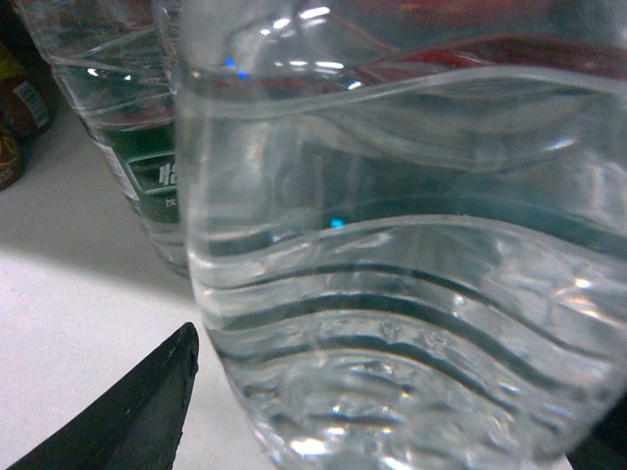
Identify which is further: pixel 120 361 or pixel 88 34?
pixel 120 361

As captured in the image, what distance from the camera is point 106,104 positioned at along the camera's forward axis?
14.7cm

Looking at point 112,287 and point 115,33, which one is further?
point 112,287

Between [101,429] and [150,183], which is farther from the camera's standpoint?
[150,183]

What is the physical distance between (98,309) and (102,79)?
143 mm

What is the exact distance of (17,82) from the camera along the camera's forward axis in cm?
30.9

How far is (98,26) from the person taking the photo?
0.129 meters

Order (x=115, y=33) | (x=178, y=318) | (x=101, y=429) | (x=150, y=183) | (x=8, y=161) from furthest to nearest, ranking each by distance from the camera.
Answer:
1. (x=8, y=161)
2. (x=178, y=318)
3. (x=150, y=183)
4. (x=115, y=33)
5. (x=101, y=429)

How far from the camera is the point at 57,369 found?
210 mm

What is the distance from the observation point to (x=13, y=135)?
30.4cm

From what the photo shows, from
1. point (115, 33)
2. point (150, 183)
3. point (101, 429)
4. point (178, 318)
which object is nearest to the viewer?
point (101, 429)

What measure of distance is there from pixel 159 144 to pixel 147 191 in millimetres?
28

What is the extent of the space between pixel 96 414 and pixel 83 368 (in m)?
0.170

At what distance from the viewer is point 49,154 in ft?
1.069

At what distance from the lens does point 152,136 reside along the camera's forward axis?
0.155m

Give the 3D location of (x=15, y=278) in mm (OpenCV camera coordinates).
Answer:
(-195, 20, 249)

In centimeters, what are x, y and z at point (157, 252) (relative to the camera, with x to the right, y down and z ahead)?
(-9.3, 0.3, 22.3)

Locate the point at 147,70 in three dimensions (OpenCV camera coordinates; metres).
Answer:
(-0.061, -0.063, 0.137)

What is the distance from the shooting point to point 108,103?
14.6 cm

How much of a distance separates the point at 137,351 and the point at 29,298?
86 millimetres

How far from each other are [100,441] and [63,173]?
0.314 metres

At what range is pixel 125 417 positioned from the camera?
0.068 metres
